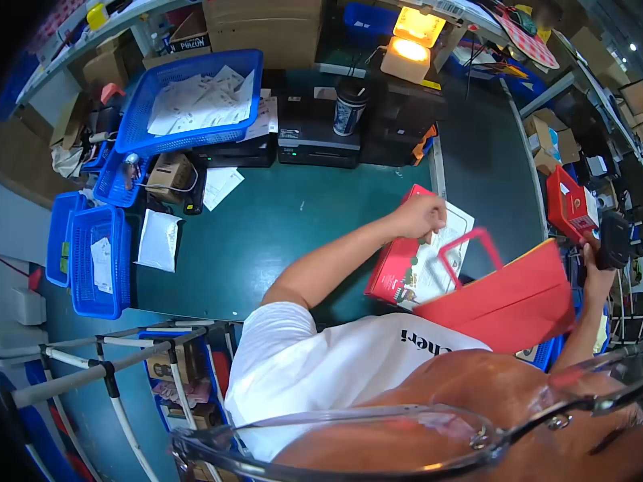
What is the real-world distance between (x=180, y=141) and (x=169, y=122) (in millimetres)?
97

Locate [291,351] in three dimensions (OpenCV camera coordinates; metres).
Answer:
(-0.031, 0.105, 0.221)

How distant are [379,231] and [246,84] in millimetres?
623

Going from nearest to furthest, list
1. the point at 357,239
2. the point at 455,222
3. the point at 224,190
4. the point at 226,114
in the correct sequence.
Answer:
the point at 357,239 → the point at 226,114 → the point at 455,222 → the point at 224,190

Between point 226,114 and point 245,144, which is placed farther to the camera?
point 245,144

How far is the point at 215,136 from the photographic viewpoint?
0.600 metres

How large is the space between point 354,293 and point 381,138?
456 millimetres

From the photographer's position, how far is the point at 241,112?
57.7cm

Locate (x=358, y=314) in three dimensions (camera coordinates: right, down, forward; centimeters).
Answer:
(9.9, 20.2, 66.0)

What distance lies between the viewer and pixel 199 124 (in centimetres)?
57.9

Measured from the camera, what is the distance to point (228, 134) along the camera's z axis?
59.9 cm

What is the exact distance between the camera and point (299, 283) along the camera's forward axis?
41.8 cm

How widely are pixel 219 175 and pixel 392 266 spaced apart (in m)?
0.617

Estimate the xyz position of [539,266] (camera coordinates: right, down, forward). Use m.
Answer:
(0.409, 0.045, 0.333)

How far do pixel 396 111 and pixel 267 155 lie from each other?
1.283ft

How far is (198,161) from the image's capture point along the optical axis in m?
0.721

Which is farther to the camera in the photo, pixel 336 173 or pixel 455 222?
pixel 336 173

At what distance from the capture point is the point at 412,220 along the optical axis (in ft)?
1.265

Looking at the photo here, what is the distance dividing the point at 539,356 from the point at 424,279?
2.088ft

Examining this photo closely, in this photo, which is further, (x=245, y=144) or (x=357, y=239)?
(x=245, y=144)

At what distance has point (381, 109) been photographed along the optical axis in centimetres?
54.3

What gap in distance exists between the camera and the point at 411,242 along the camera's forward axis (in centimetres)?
63.5

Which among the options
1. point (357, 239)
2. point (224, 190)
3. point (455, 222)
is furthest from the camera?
point (224, 190)
